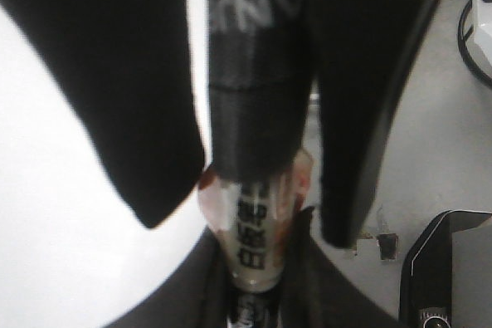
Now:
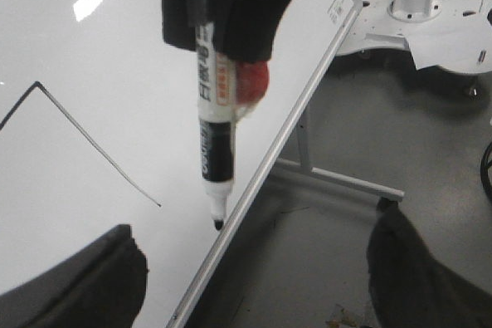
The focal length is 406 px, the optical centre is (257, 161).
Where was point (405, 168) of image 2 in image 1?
hidden
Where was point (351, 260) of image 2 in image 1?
hidden
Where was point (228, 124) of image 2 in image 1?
moved
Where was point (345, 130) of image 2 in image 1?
hidden
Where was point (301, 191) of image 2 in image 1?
hidden
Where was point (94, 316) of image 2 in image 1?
on the gripper
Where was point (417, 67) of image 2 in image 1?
out of view
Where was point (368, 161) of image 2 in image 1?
hidden
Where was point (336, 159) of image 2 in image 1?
hidden
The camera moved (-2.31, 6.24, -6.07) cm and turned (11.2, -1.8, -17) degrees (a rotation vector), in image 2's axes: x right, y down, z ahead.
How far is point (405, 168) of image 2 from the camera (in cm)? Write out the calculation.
In image 1: hidden, so can't triangulate
Estimated depth ≈ 140.0 cm
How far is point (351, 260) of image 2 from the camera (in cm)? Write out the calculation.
In image 1: hidden, so can't triangulate
Estimated depth ≈ 120.1 cm
